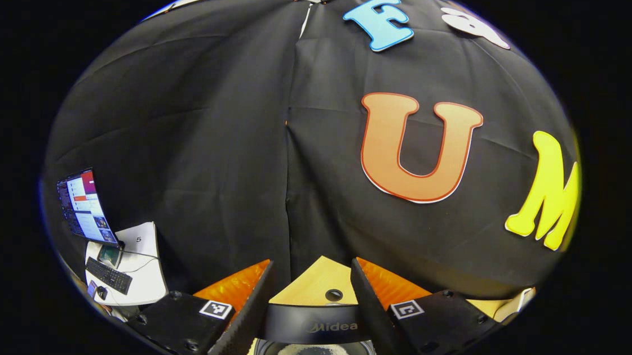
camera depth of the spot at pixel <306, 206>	27.0 in.
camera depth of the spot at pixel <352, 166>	19.8 in.
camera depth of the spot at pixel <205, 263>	26.5 in.
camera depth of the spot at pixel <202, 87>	17.3 in.
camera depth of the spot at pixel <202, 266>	26.6 in.
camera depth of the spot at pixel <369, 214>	18.7 in.
